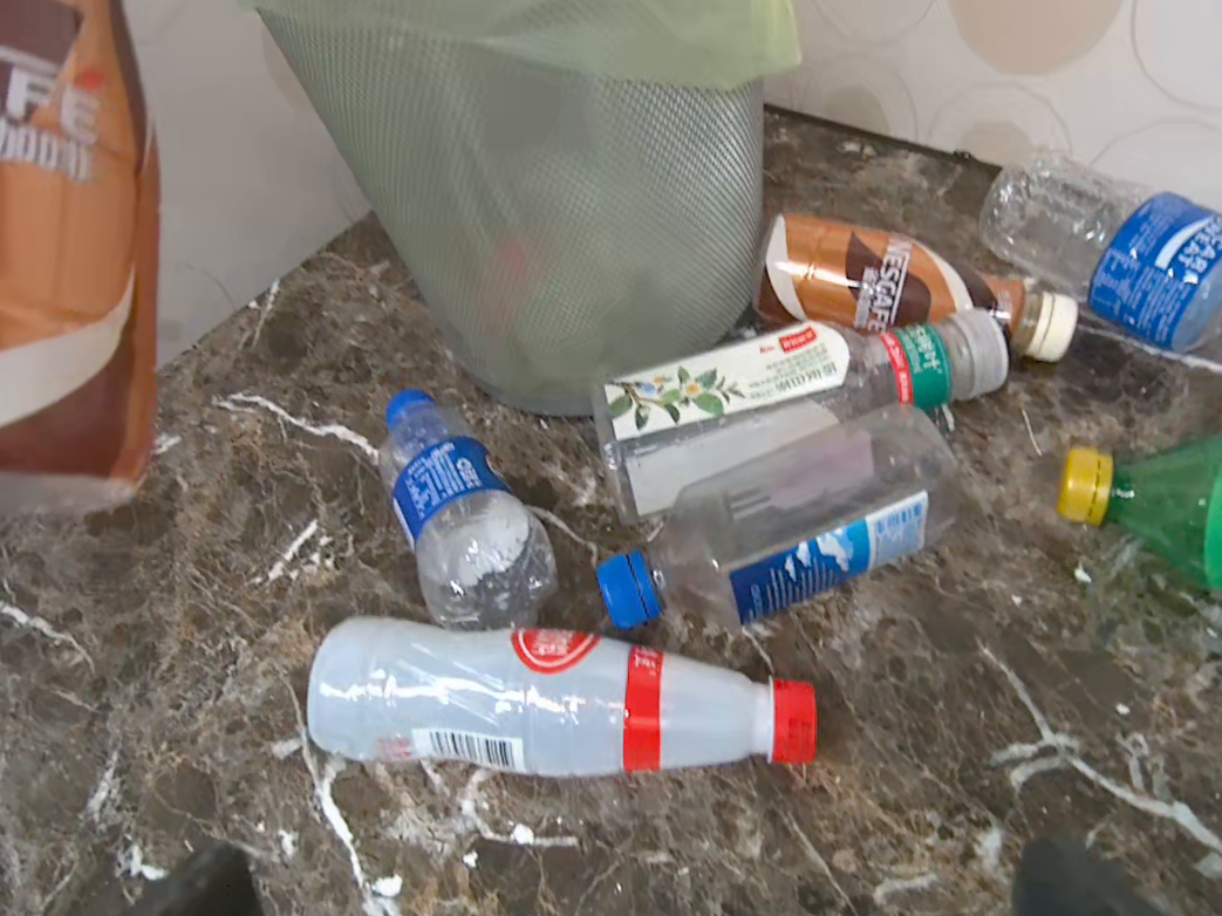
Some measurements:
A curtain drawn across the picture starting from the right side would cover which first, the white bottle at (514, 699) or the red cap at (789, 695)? the red cap
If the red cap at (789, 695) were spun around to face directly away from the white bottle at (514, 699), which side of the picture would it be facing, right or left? right
